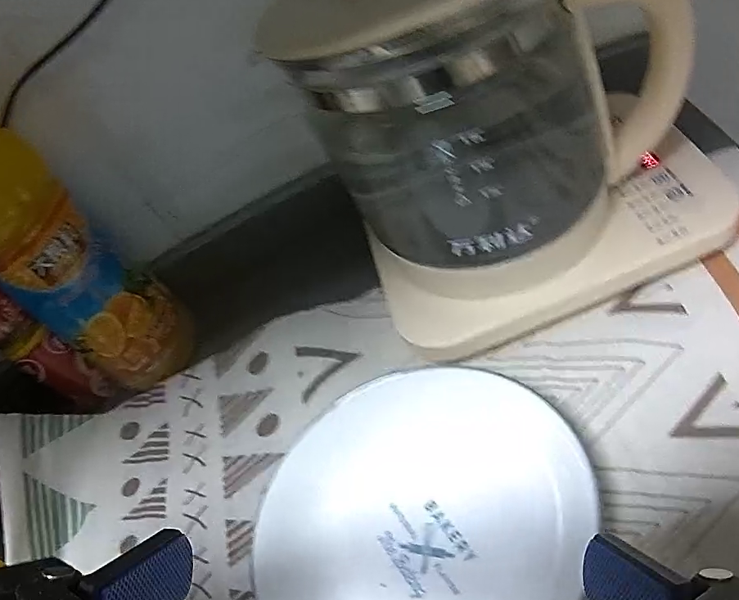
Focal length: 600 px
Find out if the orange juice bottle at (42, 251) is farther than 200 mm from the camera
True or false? True.
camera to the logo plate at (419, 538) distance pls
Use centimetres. Approximately 28.0 cm.
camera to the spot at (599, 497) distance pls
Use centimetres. Approximately 25.7 cm.
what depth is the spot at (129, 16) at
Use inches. Approximately 13.2 in.
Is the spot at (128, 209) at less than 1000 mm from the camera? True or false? True.
